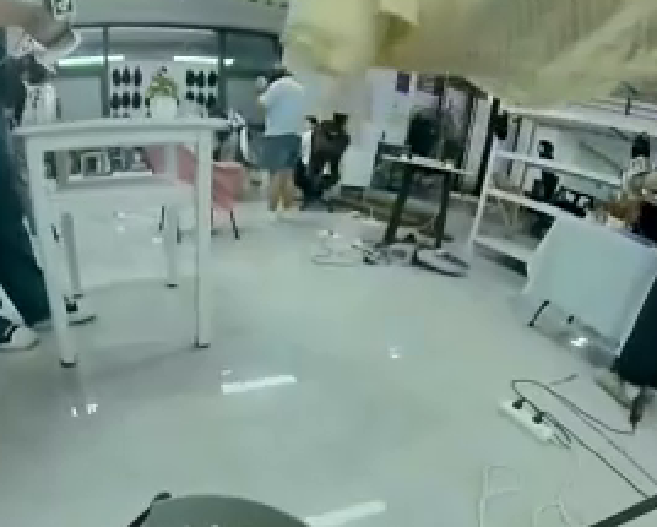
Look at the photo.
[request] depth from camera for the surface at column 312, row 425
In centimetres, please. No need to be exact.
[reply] That's 97 centimetres.
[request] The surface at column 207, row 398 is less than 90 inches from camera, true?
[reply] Yes
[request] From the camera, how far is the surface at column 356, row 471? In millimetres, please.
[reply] About 830 millimetres.
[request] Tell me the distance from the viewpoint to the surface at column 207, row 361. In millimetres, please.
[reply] About 1193 millimetres from the camera.
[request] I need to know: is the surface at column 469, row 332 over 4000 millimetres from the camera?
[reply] No
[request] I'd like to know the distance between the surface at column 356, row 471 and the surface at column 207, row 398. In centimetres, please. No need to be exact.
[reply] approx 49 centimetres
